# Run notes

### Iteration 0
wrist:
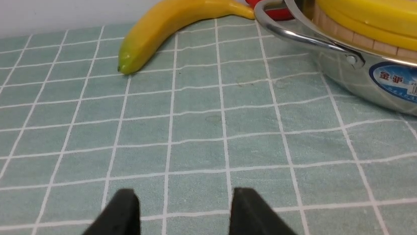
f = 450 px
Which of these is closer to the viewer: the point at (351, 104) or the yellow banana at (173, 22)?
I'd say the point at (351, 104).
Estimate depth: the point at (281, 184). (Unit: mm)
Maybe 330 mm.

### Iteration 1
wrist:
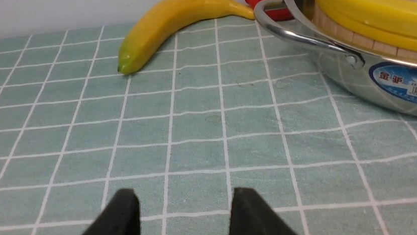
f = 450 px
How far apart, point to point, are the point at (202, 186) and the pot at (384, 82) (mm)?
Just about 149 mm.
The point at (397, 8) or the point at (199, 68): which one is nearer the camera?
The point at (397, 8) is in front.
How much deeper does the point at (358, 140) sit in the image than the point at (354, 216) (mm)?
54 mm farther.
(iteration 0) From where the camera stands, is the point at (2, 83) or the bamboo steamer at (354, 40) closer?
The bamboo steamer at (354, 40), it seems.
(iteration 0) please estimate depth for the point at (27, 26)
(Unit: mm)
Estimated at 570 mm.
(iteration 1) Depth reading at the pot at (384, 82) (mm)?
Looks like 333 mm.
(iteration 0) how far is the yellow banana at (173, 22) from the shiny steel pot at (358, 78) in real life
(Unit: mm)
It comes to 232 mm.
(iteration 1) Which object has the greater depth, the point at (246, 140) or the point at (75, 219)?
The point at (246, 140) is further away.
